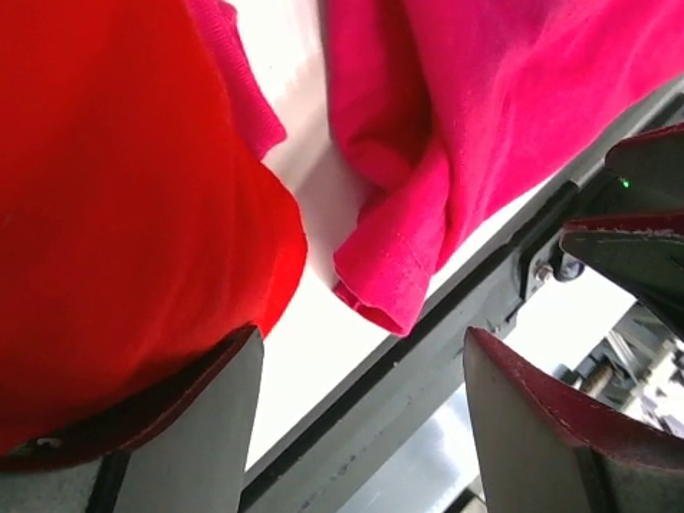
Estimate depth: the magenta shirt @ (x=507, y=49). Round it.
7 inches
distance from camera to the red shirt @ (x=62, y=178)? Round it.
3 inches
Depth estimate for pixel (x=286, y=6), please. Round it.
6 inches
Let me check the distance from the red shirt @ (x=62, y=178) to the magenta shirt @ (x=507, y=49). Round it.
5 inches
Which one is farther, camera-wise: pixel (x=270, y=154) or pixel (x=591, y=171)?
Pixel (x=591, y=171)
